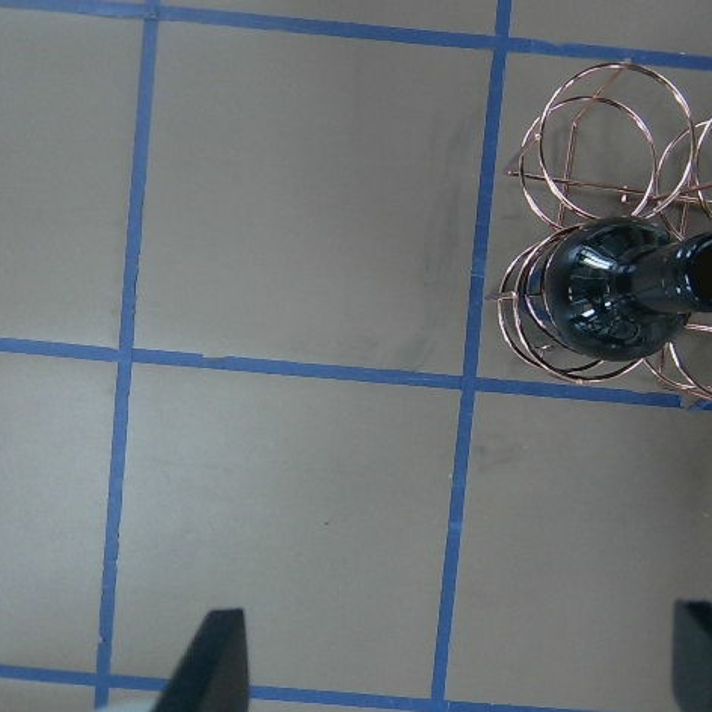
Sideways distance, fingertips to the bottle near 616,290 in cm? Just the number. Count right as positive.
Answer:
8.3
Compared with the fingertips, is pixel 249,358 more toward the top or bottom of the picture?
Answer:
top
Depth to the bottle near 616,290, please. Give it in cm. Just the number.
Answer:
31.5
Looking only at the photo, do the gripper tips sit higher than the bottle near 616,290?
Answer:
no
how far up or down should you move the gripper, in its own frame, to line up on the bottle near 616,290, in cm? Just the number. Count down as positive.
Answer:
-7.2
